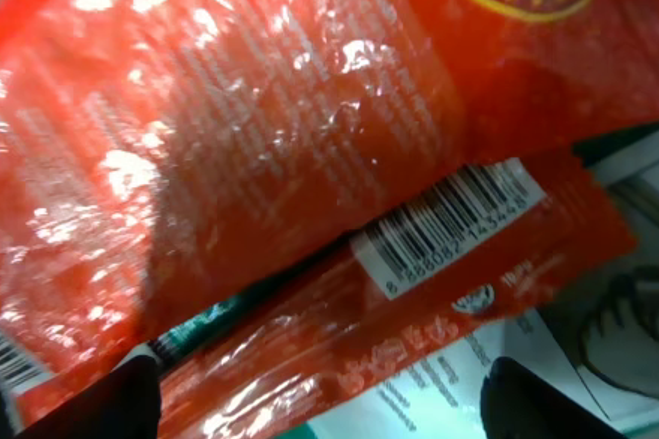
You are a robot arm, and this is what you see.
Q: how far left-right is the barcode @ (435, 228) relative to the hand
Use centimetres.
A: Right by 2.0 cm
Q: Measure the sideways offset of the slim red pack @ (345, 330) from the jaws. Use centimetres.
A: Right by 0.6 cm
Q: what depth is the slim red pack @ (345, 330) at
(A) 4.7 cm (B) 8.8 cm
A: B
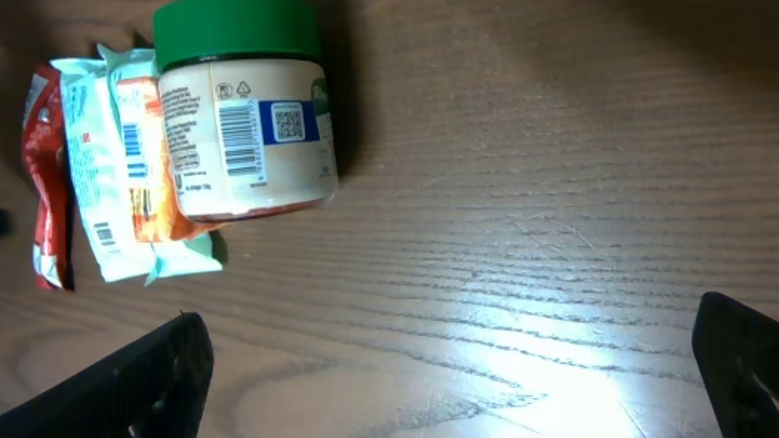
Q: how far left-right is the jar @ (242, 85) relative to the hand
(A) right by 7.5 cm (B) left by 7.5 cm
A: B
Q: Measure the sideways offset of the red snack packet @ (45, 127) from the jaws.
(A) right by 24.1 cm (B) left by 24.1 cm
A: B
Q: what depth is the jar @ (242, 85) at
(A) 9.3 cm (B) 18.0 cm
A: B
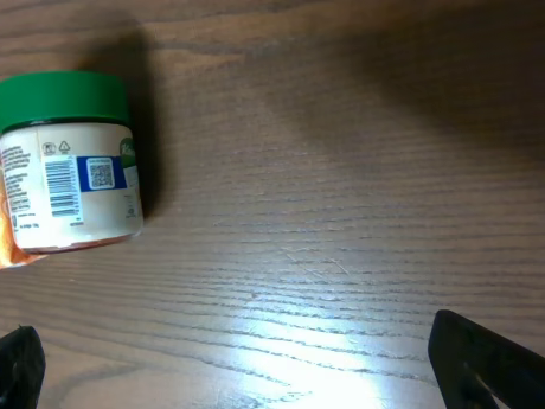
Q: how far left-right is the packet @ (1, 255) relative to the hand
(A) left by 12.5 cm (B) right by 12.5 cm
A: A
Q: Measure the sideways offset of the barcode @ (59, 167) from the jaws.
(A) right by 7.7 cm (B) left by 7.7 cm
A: B
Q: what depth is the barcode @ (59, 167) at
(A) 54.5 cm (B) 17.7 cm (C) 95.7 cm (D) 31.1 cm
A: B
